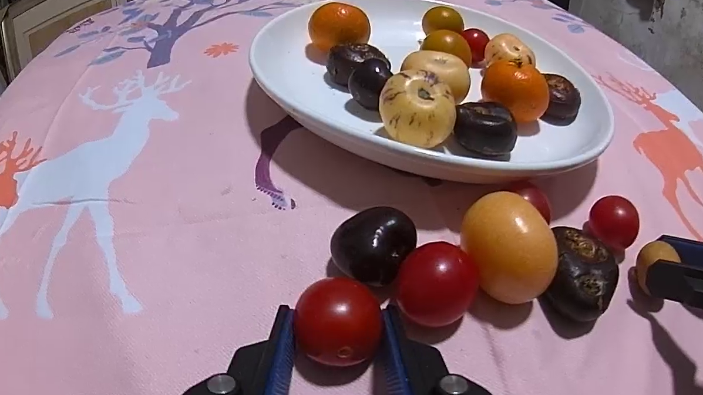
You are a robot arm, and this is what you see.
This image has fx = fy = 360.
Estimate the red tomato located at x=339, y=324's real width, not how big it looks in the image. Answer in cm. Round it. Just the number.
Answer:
3
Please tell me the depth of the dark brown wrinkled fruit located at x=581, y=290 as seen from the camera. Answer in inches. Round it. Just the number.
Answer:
5
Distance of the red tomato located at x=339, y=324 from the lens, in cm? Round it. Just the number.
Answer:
11
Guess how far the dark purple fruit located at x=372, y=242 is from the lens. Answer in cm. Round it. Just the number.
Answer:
13
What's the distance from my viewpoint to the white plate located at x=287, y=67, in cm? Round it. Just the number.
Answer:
23
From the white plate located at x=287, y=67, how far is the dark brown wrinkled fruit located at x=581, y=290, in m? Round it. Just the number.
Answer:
0.22
